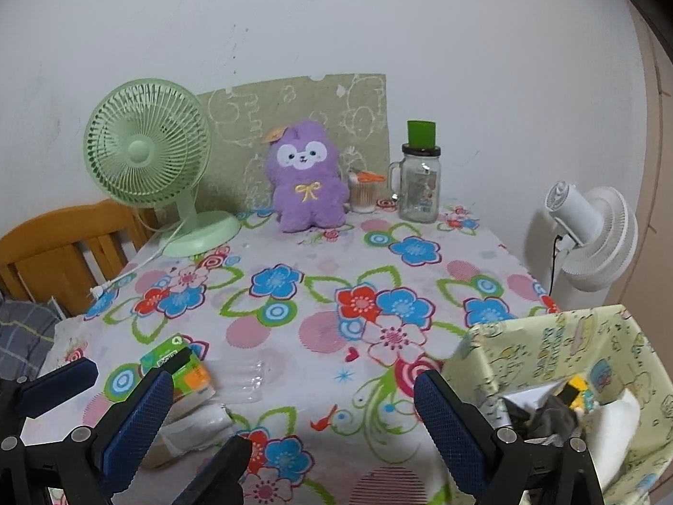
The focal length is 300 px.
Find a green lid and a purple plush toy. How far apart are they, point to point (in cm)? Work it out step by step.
Green lid: pixel (421, 131), depth: about 41.0 cm
Purple plush toy: pixel (301, 164), depth: about 48.6 cm
Difference across the image: about 20.4 cm
Depth difference = 48.6 - 41.0 = 7.6 cm
Straight-line distance = sqrt(difference across the image^2 + depth difference^2) = sqrt(20.4^2 + 7.6^2) = 21.8 cm
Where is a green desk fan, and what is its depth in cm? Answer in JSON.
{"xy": [147, 136], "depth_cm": 34.5}
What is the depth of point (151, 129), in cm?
34.2
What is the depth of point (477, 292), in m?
0.327
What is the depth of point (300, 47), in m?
0.434
